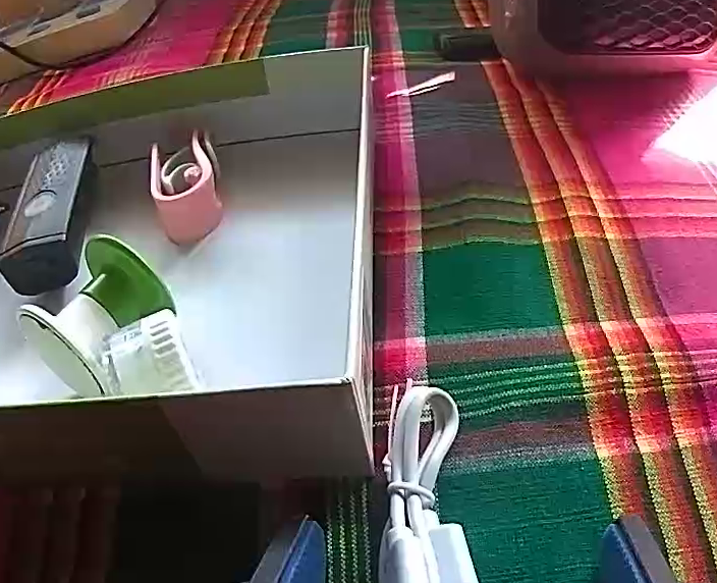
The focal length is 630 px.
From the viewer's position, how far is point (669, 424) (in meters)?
0.132

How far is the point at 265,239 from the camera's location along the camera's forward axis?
0.642 ft

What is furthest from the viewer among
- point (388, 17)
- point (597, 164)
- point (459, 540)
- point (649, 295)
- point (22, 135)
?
point (388, 17)

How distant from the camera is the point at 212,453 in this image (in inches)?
4.88

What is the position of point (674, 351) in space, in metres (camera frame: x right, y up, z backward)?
(0.081, -0.014, -0.147)

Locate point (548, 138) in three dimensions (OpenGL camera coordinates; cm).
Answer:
(7.0, 6.0, -22.6)

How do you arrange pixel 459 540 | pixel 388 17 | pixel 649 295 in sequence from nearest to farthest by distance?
pixel 459 540, pixel 649 295, pixel 388 17

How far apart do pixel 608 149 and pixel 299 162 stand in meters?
0.114

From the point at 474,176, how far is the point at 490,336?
0.073 metres

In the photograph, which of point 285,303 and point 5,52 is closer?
point 285,303

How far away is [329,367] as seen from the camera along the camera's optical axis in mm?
157

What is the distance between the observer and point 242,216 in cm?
20.6

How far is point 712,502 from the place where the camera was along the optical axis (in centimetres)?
11.6

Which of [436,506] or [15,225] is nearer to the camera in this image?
[436,506]

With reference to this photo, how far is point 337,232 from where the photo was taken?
0.193 meters

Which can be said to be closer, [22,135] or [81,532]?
[81,532]

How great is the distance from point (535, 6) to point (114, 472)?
226 mm

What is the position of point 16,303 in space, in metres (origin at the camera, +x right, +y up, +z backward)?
(-0.118, 0.000, -0.193)

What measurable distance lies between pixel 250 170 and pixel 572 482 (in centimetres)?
15.6

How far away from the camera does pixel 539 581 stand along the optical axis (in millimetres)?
111

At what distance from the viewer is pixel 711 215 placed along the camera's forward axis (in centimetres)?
18.6

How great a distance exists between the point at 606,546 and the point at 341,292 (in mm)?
99

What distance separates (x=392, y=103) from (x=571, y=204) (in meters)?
0.099
